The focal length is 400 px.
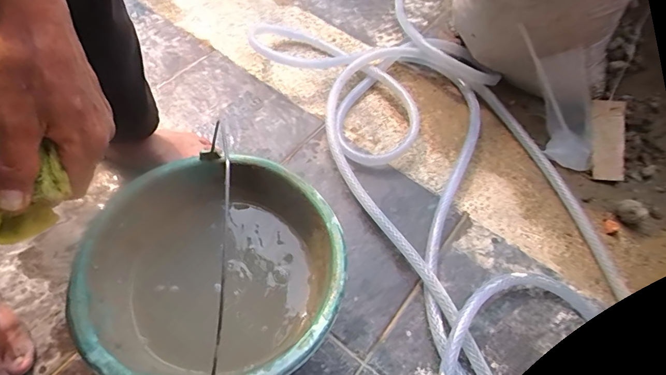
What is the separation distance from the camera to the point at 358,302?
0.575 meters

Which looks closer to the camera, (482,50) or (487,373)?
(487,373)

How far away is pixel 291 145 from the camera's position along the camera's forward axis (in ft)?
2.368

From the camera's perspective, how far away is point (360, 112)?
0.783m

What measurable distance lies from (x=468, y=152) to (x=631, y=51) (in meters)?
0.401

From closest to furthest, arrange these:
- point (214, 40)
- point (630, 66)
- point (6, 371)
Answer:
point (6, 371), point (630, 66), point (214, 40)

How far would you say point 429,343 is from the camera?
0.552 m

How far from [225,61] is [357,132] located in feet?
1.065

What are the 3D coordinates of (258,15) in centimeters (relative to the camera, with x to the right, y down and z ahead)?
(-16.8, -39.0, 90.7)

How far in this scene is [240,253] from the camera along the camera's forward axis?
0.501 metres

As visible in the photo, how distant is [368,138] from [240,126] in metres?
0.236

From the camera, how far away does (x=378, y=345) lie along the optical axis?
54.6 cm

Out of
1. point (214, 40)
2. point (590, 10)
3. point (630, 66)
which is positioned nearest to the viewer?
point (590, 10)

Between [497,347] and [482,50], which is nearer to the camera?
[497,347]

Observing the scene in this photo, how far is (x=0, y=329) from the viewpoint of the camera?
19.85 inches

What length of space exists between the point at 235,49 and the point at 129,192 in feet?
1.622

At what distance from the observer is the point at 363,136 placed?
745 millimetres

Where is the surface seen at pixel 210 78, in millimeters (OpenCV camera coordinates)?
(-247, -218, 806)

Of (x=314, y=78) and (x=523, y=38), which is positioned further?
(x=314, y=78)

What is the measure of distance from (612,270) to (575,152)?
220mm

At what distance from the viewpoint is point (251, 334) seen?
520mm

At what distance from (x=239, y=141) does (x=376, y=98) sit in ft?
0.938

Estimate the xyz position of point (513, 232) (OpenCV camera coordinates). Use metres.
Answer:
(0.296, 0.074, 0.658)
